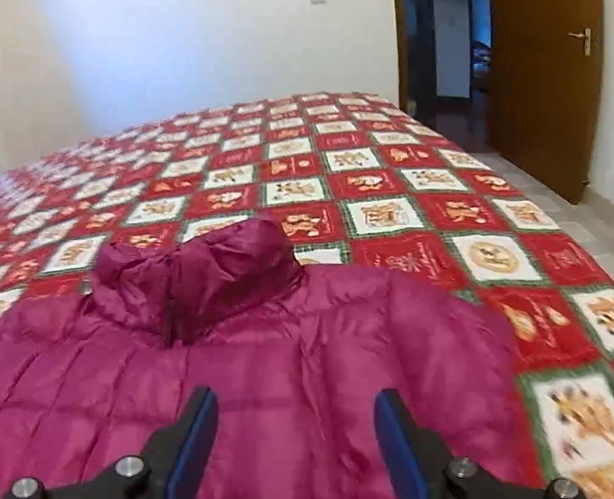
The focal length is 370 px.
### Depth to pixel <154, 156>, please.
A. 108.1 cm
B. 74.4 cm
B

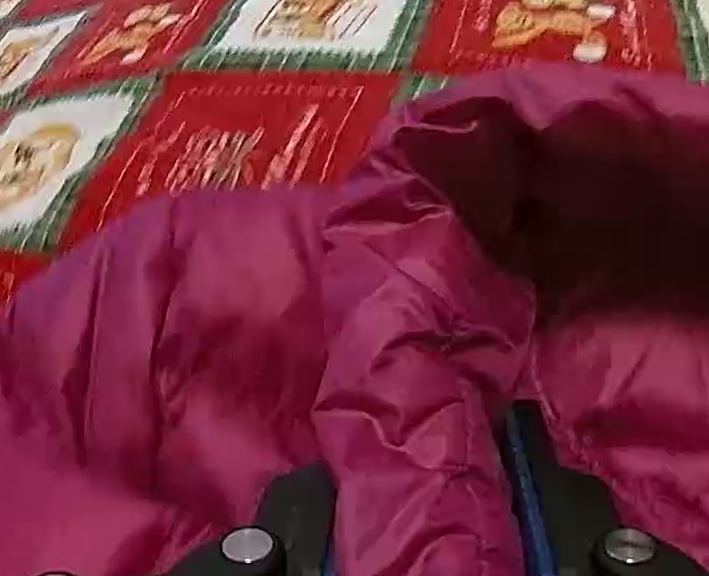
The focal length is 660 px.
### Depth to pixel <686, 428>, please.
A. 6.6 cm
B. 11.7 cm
B

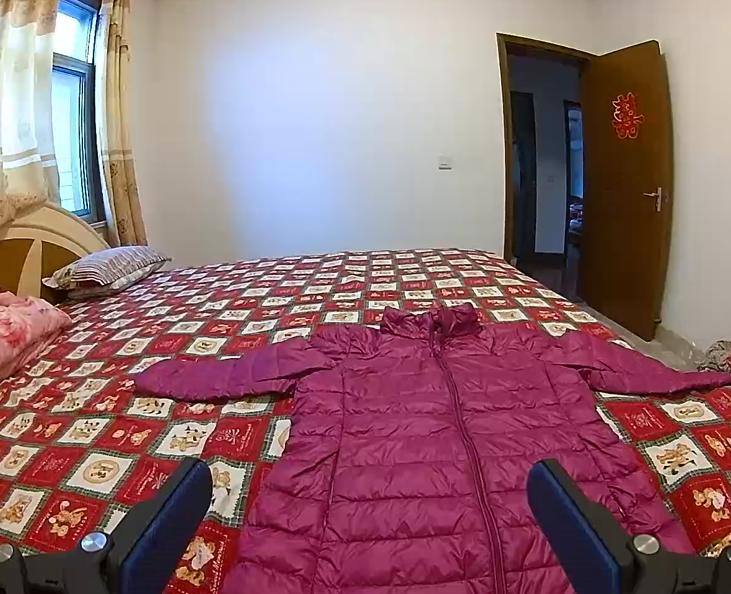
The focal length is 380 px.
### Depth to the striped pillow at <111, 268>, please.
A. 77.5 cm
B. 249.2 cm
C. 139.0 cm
C

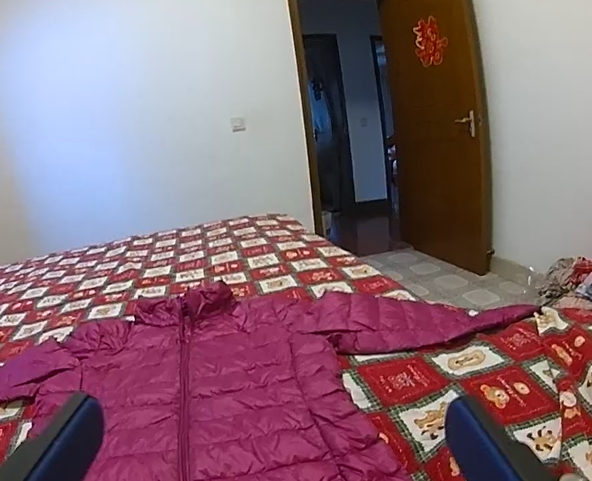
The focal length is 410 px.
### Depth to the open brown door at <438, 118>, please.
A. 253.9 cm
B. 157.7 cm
A

